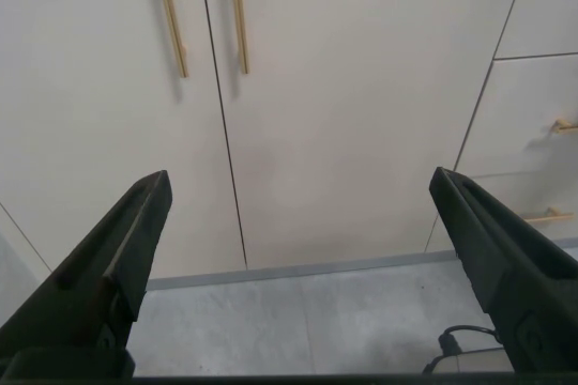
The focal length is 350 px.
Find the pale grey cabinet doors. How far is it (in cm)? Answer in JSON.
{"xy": [352, 127], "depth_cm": 56.0}
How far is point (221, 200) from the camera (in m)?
0.628
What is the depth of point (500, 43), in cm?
49.8
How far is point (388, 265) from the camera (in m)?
0.888
